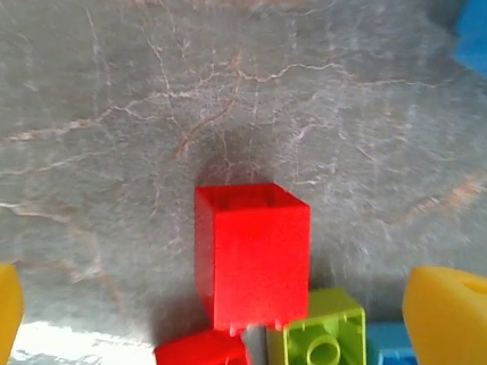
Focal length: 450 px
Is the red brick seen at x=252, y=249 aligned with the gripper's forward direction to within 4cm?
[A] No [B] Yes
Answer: B
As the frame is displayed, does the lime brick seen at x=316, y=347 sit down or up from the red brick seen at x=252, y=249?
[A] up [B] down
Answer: B
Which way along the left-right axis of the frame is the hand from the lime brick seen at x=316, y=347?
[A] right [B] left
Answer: B
